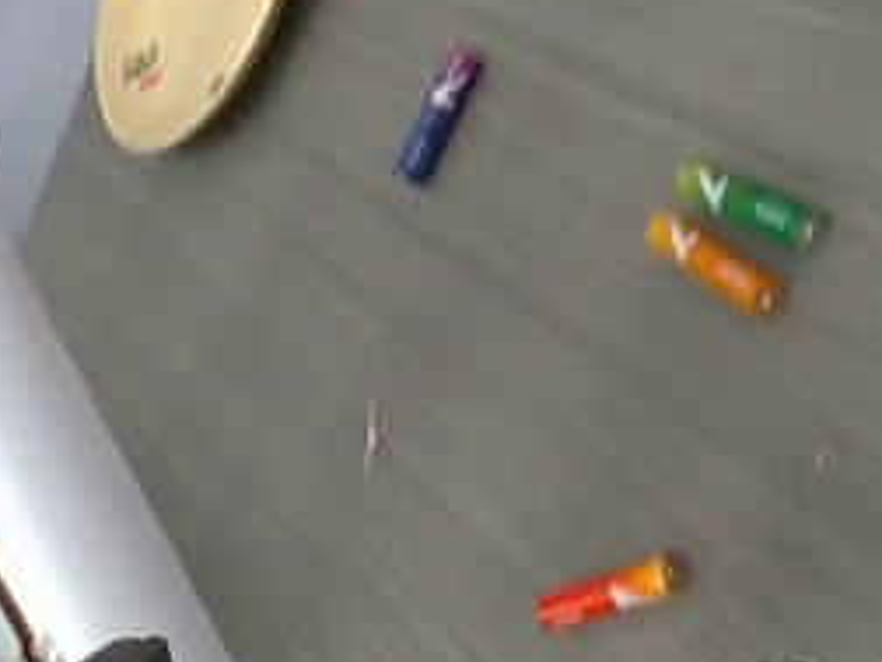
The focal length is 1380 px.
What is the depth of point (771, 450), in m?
0.317
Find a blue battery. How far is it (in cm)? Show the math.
Pixel: (442, 110)
Edge pixels: (407, 180), (471, 51)
Size in the image = √((471 − 407)² + (180 − 51)²) = 144 px
Real size ≈ 4.3 cm
Distance from the camera = focal length × real size ÷ size in the image = 1380 × 4.3 ÷ 144 = 41.2 cm
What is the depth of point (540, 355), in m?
0.380
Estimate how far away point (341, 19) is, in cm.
48.2
